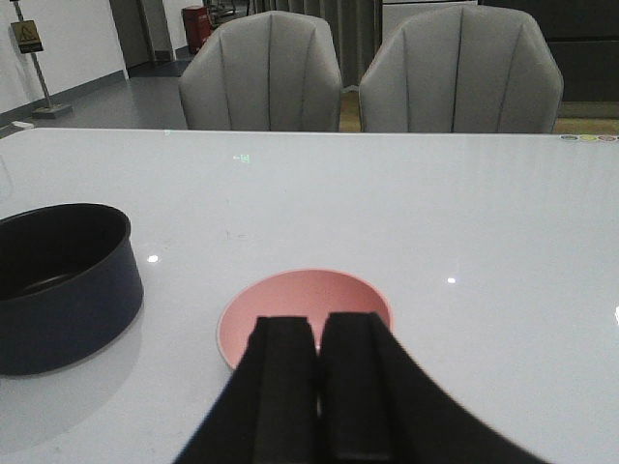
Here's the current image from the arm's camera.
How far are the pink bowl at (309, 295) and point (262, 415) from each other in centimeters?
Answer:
about 35.1 cm
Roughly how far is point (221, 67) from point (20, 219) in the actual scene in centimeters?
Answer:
about 97.5 cm
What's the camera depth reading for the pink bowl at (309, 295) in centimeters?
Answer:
about 42.8 cm
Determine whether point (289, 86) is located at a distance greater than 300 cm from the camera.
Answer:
no
